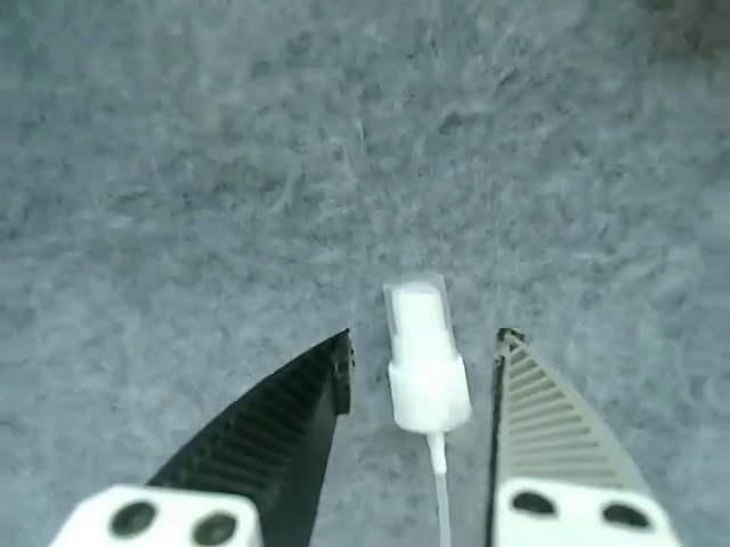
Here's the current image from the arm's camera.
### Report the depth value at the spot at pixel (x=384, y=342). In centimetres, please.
15.9 centimetres

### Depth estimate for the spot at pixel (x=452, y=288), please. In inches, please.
6.0 inches

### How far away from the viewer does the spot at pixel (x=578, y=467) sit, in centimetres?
8.3 centimetres

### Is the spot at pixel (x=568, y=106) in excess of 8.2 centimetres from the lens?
Yes

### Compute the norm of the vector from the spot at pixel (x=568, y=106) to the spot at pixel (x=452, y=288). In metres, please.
0.059 metres

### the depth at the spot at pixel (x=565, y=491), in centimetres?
7.7 centimetres

